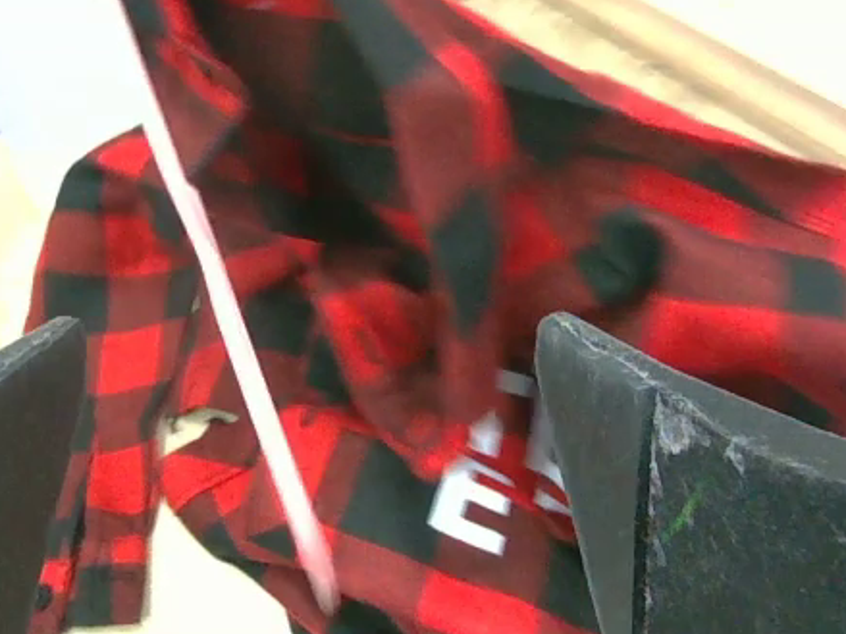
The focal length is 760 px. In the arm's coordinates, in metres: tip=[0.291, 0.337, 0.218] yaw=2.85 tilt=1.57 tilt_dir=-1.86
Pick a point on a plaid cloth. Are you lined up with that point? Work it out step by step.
Plaid cloth: pixel (421, 185)
Spot straight below the gripper: (483, 553)
Offset right in the picture ≈ 0.020 m, after correcting for the viewing angle (in raw pixels, the point is left of the landing spot)
Offset up in the picture ≈ 0.056 m
Picture right, in the arm's axes = (cos(yaw), sin(yaw)) = (cos(2.85), sin(2.85)) = (-0.958, 0.287)
Picture up, in the arm's axes = (-sin(yaw), cos(yaw)) = (-0.287, -0.958)
Move = offset right × picture right + offset up × picture up = 0.020 × (-0.958, 0.287) + 0.056 × (-0.287, -0.958) = (-0.035, -0.048) m
New position = tip + move = (0.291, 0.337) + (-0.035, -0.048) = (0.256, 0.289) m
Length of the move = √((-0.035)² + (-0.048)²) = 0.059 m
Lined up (within 0.02 m)? 0.059 ≥ 0.02, so no
